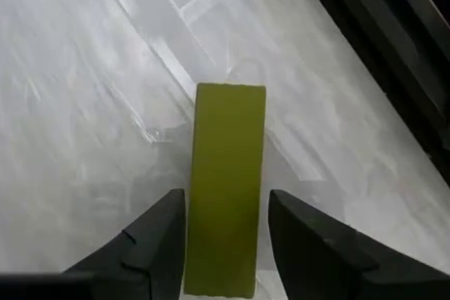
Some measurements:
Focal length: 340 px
Could a parallel gripper set to 2 inches close around the long yellow-green block? Reply YES or NO. YES
Checking: how far is the long yellow-green block from my camera right now, in inches? About 4.4 inches
The long yellow-green block length, in inches? About 2.7 inches
